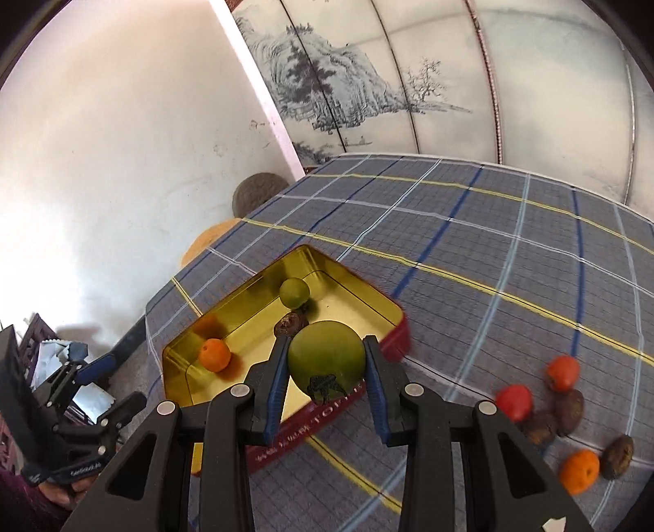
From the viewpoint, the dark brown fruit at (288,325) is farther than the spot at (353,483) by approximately 4.3 inches.
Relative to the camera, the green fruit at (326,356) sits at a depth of 3.7 inches.
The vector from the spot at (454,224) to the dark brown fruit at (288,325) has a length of 10.3 inches.
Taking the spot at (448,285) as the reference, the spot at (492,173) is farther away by 5.2 inches.
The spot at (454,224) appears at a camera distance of 12.6 inches.
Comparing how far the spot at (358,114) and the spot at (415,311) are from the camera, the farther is the spot at (358,114).
